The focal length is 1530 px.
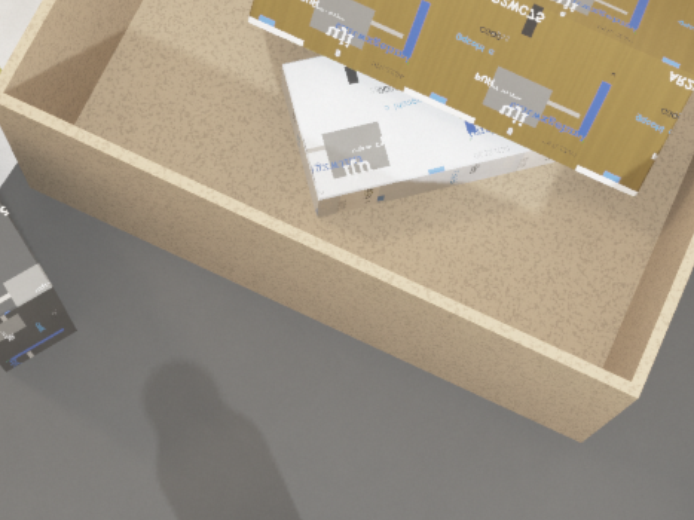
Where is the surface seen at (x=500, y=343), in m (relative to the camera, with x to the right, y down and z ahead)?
(0.065, 0.035, 0.643)

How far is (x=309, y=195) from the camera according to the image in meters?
0.77

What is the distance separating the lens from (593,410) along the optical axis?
0.68 metres

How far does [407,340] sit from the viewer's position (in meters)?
0.71

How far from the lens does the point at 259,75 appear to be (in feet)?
2.56

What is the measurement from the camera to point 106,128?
0.77 meters

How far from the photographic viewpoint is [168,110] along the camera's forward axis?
2.538ft

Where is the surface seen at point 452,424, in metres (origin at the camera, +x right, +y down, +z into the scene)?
(0.051, 0.080, 0.740)

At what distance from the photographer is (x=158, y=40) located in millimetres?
783

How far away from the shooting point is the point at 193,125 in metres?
0.77

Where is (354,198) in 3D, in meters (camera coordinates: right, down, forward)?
(0.004, -0.030, 0.746)

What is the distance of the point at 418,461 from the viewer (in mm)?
735
